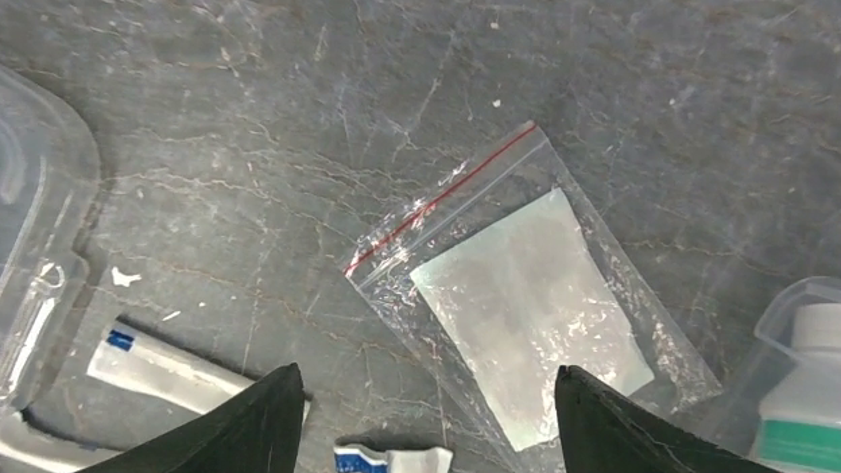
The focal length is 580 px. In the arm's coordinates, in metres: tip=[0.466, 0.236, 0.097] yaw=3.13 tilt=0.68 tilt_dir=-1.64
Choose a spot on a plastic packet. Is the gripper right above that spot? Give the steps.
Plastic packet: pixel (489, 270)
Spot straight below the gripper: (420, 313)
Gap right in the picture: about 0.027 m
Gap up in the picture: about 0.017 m
Picture right, in the arm's axes = (cos(yaw), sin(yaw)) = (cos(3.13), sin(3.13)) = (-1.000, 0.012)
Picture up, in the arm's axes = (-sin(yaw), cos(yaw)) = (-0.012, -1.000)
Move = gap right * picture right + gap up * picture up = 0.027 * (-1.000, 0.012) + 0.017 * (-0.012, -1.000) = (-0.027, -0.017) m
Goal = tip + move = (0.466, 0.236) + (-0.027, -0.017) = (0.439, 0.219) m
Length of the move = sqrt((-0.027)^2 + (-0.017)^2) = 0.032 m
Lined up (within 0.02 m)? 0.032 >= 0.02, so no
